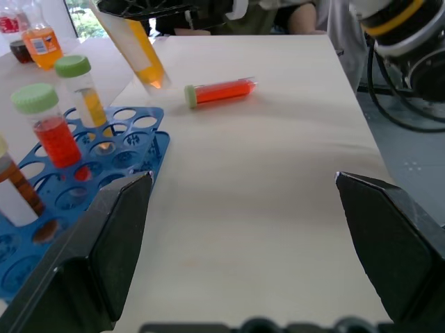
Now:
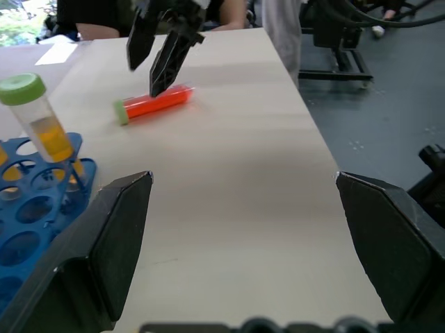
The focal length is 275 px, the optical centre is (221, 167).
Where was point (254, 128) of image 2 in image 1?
[309, 124]
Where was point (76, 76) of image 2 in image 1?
hidden
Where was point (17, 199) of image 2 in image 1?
[113, 151]
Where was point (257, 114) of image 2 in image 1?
[314, 112]
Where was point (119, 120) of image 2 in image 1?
[189, 103]
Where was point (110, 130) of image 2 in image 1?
[182, 110]
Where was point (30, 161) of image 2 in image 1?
[123, 125]
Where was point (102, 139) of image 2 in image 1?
[174, 118]
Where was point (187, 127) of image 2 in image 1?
[248, 116]
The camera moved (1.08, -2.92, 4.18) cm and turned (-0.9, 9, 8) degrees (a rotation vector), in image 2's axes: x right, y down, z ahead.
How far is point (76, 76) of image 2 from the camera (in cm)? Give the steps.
Same point in image 1: hidden, so can't triangulate
Depth by eye ~ 51.5 cm
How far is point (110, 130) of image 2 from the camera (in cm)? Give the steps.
Same point in image 1: (182, 110)
Lens distortion: small
Corrected for the turn = (182, 110) rotated by (0.9, -9, -8) degrees = (128, 113)
Shift in x = 128 - 110 = 18 px
Pixels from centre = 128 - 221 = -93 px
Depth = (focal length * move right - pixels from centre * move ahead) / shift = (275 * 1.08 - (-93) * 4.18) / 18 = (297 - (-388.74)) / 18 = 685.74 / 18 = 38.1 cm
